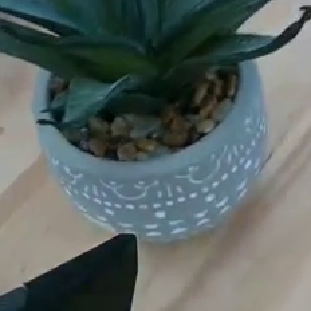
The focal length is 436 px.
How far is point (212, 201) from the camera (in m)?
0.167
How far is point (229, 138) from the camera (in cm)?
15.2
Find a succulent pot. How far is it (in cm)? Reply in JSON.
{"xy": [154, 164], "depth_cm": 14.8}
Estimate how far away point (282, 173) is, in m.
0.218
